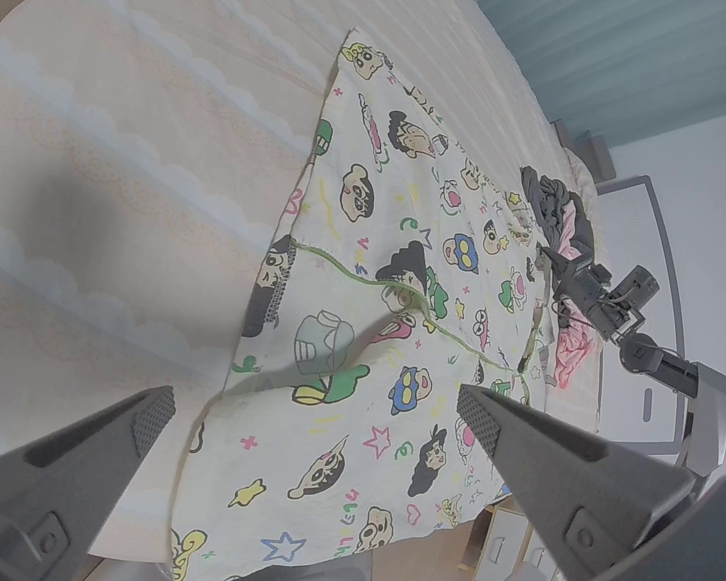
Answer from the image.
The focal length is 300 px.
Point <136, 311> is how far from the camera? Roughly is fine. 11cm
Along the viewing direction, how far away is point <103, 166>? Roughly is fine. 10cm
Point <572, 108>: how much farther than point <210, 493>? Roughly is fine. 132cm
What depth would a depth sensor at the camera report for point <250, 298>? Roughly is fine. 16cm
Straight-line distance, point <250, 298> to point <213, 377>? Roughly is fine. 5cm
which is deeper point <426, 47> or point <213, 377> point <426, 47>
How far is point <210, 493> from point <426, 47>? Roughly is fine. 55cm
